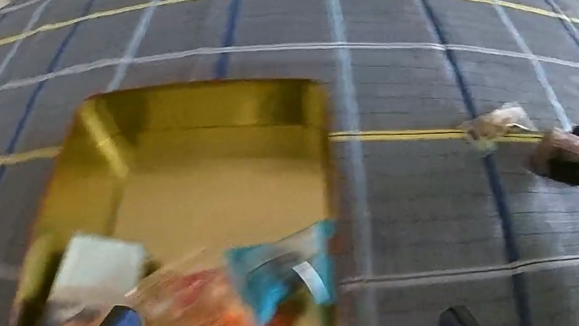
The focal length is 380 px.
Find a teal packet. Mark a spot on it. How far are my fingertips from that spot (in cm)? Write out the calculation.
Where the fingertips would meet: at (289, 302), depth ≈ 13.1 cm
Teal packet: at (268, 272), depth ≈ 17.0 cm
Forward = object depth - fingertip depth = 17.0 - 13.1 = 3.9 cm
Right of the fingertips ≈ -0.9 cm
Down from the fingertips ≈ -0.3 cm
Distance = sqrt(forward^2 + right^2 + down^2) = sqrt(3.9^2 + (-0.9)^2 + (-0.3)^2) = 4.0 cm
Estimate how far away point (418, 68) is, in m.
0.306
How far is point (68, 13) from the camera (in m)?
0.396
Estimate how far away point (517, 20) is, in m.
0.352
